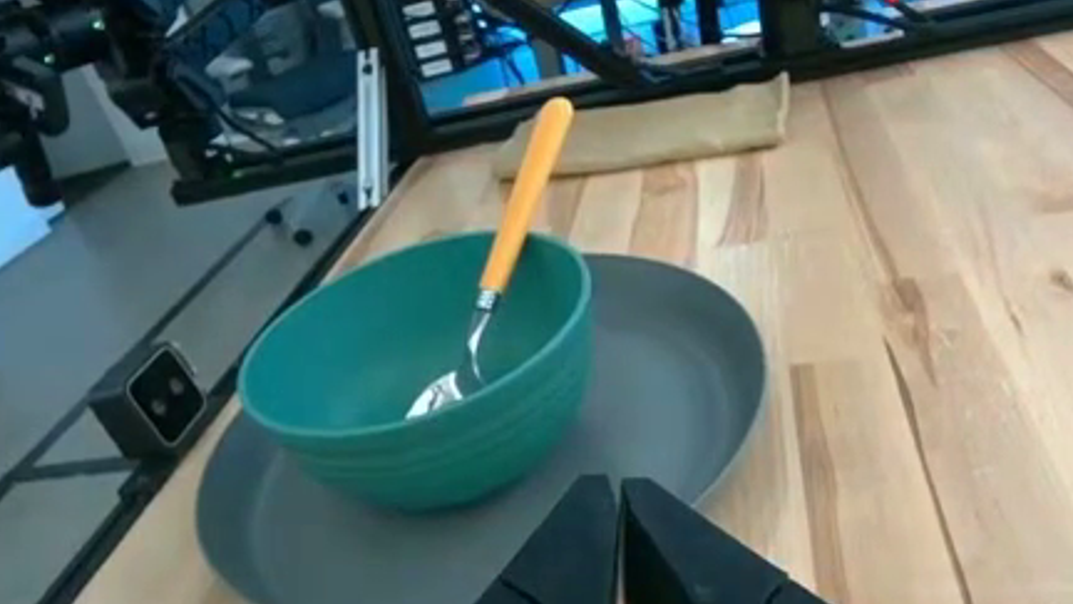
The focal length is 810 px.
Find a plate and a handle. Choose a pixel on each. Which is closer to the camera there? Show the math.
Plate: pixel (371, 572), depth ≈ 32.0 cm
Handle: pixel (547, 140), depth ≈ 37.3 cm
Compare the depths: 32.0 < 37.3
Closer to the camera: plate
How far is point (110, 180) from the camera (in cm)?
518.9
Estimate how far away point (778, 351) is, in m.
0.38
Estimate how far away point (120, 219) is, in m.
4.39
